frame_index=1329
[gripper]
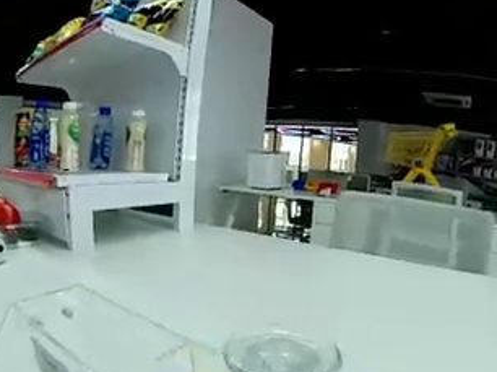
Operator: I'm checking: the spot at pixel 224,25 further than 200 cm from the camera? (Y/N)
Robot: Y
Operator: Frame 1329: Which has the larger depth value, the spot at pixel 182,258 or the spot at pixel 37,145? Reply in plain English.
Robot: The spot at pixel 37,145, I'd say.
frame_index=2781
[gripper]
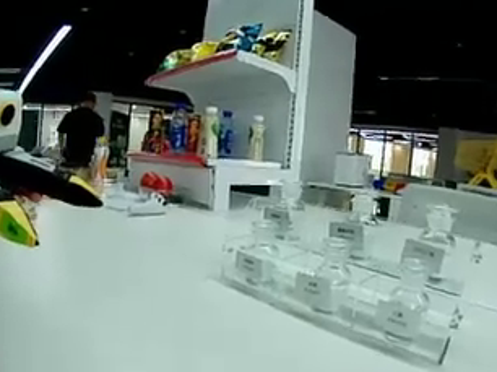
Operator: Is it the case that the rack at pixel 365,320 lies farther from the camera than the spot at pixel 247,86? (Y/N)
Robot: N
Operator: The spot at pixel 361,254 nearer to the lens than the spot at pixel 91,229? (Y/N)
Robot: Y
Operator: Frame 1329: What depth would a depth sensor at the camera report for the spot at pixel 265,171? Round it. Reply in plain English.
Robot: Depth: 254 cm.
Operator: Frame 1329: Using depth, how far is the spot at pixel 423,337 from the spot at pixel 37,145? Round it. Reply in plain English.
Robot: About 104 cm, straight-line.
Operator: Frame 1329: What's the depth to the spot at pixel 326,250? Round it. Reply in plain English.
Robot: It's about 85 cm away.
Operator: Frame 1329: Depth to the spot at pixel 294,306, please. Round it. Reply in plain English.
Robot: It's 50 cm away.
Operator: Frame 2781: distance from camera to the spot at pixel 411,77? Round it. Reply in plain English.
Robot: The camera is 464 cm from the spot at pixel 411,77.
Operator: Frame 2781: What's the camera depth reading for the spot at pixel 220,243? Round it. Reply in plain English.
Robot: Approximately 72 cm.
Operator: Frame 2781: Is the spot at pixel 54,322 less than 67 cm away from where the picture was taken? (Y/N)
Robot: Y
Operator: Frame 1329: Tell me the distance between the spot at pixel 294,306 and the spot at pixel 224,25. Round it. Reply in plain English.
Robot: Roughly 293 cm in a straight line.
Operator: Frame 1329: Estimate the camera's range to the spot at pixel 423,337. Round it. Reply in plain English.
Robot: About 39 cm.
